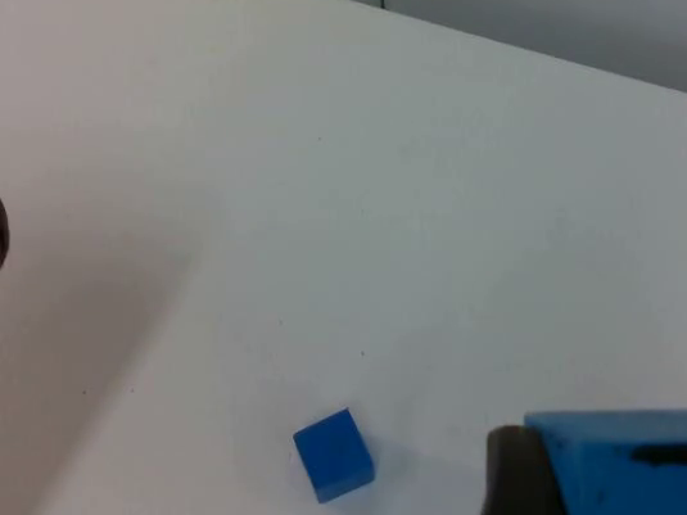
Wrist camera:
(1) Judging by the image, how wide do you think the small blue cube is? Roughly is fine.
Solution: ~0.03 m
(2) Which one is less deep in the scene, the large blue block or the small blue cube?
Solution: The large blue block
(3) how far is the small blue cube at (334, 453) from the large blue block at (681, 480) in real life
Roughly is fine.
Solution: ~0.29 m
